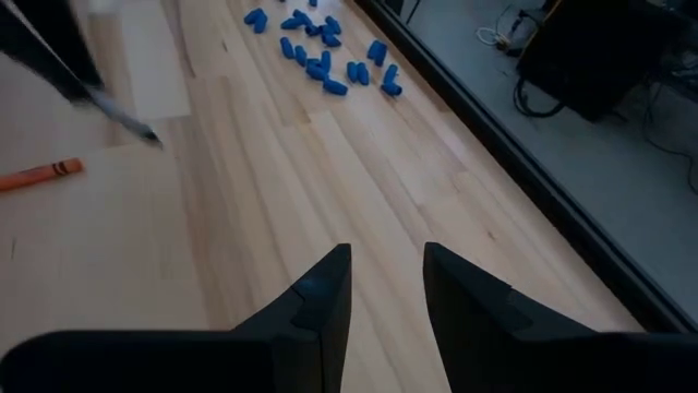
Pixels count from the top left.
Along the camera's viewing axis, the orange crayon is 23.0 cm out.
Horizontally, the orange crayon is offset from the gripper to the left.
